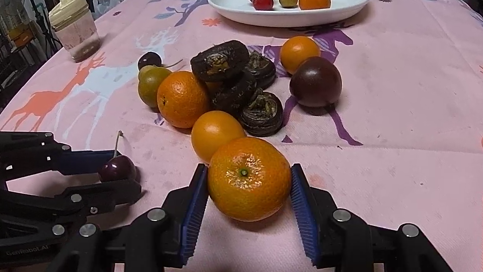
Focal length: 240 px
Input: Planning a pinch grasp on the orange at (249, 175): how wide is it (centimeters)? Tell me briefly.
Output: About 4.0 centimetres.
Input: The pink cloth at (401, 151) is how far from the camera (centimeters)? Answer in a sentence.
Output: It's about 13.9 centimetres away.
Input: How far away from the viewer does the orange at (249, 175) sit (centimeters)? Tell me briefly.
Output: 10.4 centimetres from the camera.
